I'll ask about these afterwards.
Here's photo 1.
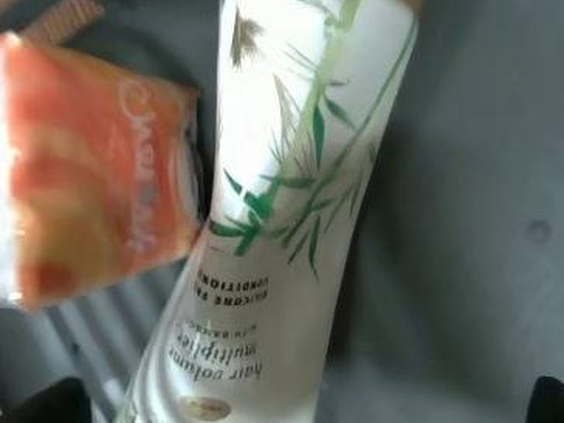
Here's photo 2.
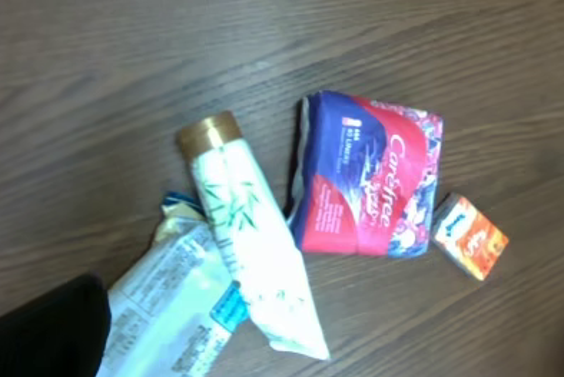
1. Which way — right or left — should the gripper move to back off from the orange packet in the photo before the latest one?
Right
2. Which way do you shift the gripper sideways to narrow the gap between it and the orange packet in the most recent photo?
Right
